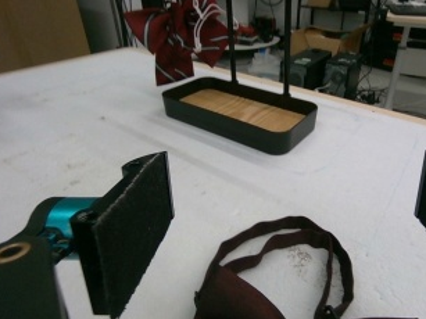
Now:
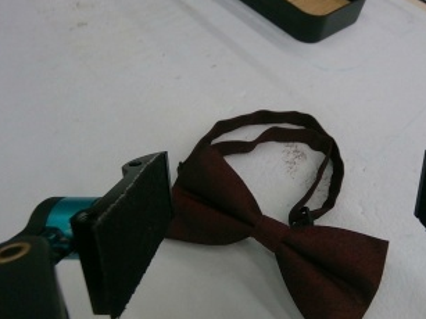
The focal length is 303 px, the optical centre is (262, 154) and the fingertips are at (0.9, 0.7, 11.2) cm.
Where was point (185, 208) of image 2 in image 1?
out of view
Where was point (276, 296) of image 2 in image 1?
out of view
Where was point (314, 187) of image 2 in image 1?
[328, 284]
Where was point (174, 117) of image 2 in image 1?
[177, 249]
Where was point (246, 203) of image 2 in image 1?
[272, 316]
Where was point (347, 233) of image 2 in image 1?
out of view
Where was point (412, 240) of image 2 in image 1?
out of view
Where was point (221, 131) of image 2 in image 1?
[226, 251]
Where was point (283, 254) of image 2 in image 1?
out of view
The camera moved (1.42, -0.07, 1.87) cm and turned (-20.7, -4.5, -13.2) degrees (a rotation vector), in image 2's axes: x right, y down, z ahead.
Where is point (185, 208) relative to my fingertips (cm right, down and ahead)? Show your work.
In image 1: out of view, so can't triangulate
Estimated depth ≈ 16.8 cm
Right of the camera = (x − centre x) × depth ÷ focal length = (185 − 262) × 16.8 ÷ 303 = -4.3 cm
Down from the camera = (y − centre y) × depth ÷ focal length = (208 − 154) × 16.8 ÷ 303 = 3.0 cm
Offset = (right, down, depth) − fingertips = (-4.3, 3.0, 16.8) − (0.9, 0.7, 11.2) = (-5.2, 2.3, 5.6) cm
Between the fingers? no
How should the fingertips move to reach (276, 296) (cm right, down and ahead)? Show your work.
In image 1: out of view, so can't triangulate
Estimated depth ≈ 16.0 cm
Right of the camera = (x − centre x) × depth ÷ focal length = (276 − 262) × 16.0 ÷ 303 = 0.7 cm
Down from the camera = (y − centre y) × depth ÷ focal length = (296 − 154) × 16.0 ÷ 303 = 7.5 cm
Offset = (right, down, depth) − fingertips = (0.7, 7.5, 16.0) − (0.9, 0.7, 11.2) = (-0.2, 6.8, 4.8) cm
Between the fingers? no
